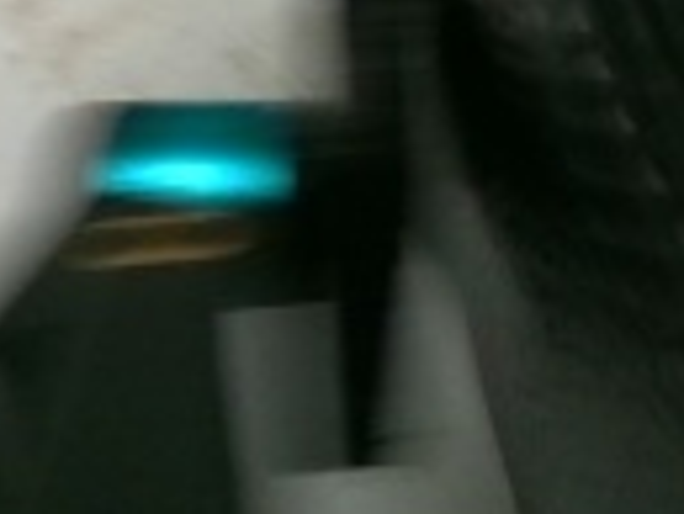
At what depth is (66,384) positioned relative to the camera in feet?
0.214

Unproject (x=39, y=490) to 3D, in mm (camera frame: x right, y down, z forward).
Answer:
(-14, 11, 58)

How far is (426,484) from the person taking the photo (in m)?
0.129

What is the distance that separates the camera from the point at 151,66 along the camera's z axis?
17.4cm

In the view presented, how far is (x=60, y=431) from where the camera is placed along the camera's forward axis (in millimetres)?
62

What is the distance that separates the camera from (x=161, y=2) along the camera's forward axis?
180 millimetres

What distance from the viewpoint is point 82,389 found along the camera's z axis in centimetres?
6.4

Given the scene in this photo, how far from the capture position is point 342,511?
129 millimetres

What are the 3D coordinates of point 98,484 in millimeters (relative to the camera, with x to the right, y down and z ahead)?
(-11, 10, 58)

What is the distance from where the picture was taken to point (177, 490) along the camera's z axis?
5.7cm

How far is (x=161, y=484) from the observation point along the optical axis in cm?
5.7
